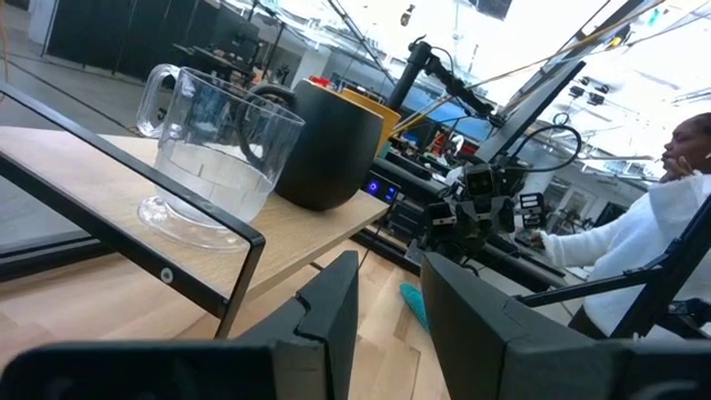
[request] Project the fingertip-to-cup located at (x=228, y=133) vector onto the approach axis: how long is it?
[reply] about 4 inches
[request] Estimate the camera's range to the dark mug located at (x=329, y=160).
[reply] about 13 inches
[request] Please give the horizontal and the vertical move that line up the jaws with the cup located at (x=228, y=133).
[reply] left by 3 inches / up by 1 inch
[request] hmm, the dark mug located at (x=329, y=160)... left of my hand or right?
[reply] left
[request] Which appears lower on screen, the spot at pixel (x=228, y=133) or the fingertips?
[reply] the fingertips
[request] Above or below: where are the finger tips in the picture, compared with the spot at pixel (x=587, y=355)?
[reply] above
